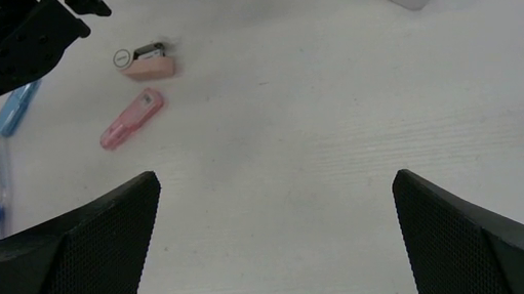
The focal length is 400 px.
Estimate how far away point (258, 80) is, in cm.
42.4
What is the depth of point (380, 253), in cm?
35.5
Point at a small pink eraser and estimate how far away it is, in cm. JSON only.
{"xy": [154, 68], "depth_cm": 43.6}
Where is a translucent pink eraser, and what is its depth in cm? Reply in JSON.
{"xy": [150, 102], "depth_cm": 43.7}
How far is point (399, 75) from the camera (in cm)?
38.8
